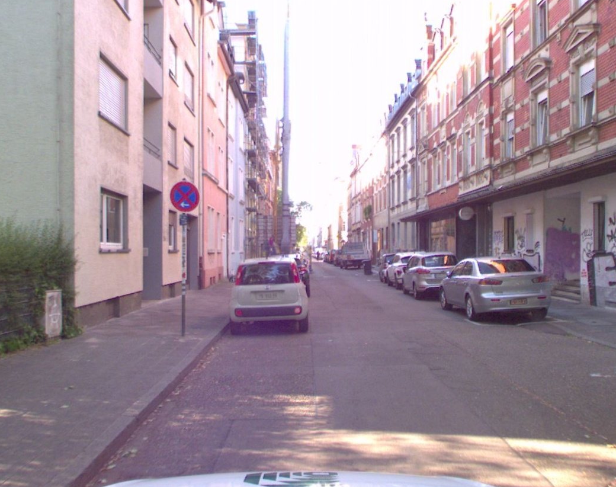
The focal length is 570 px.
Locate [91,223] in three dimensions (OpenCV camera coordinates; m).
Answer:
(-4.28, -0.39, 11.05)

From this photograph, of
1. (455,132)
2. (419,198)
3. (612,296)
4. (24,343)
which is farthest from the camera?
(419,198)

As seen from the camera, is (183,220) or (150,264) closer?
(150,264)

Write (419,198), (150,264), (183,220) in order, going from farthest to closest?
(419,198), (183,220), (150,264)

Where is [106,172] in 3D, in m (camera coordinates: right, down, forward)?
(-4.29, -1.46, 11.91)

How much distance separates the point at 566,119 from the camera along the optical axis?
689 inches

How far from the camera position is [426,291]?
2012 cm

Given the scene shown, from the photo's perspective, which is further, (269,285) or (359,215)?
(359,215)

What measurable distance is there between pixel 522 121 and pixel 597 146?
560 cm

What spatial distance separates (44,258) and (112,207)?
210 inches

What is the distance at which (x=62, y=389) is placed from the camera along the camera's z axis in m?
6.27

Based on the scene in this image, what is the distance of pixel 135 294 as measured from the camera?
14349 millimetres

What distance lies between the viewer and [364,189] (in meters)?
71.4

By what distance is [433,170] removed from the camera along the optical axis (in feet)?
113

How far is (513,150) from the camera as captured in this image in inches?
890

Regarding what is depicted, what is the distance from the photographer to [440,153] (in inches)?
1287

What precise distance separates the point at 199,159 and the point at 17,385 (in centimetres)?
1789

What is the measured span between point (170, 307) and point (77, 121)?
633 centimetres

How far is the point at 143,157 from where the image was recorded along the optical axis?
1491 centimetres

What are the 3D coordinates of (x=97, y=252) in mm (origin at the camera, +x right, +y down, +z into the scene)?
(-4291, 186, 11406)

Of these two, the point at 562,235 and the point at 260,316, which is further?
the point at 562,235

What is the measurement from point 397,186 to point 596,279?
32.1 meters

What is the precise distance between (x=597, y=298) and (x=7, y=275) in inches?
559
